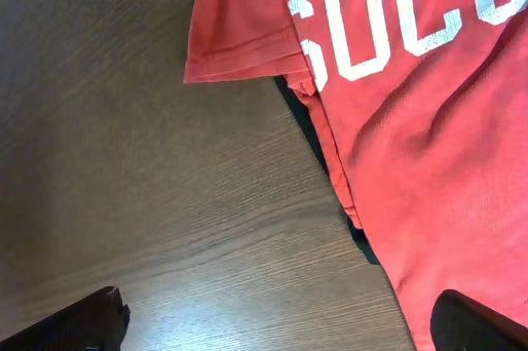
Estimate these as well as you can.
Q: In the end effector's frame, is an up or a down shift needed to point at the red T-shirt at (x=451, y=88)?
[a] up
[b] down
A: a
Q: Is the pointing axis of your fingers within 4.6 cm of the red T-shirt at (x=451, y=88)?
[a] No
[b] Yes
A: a
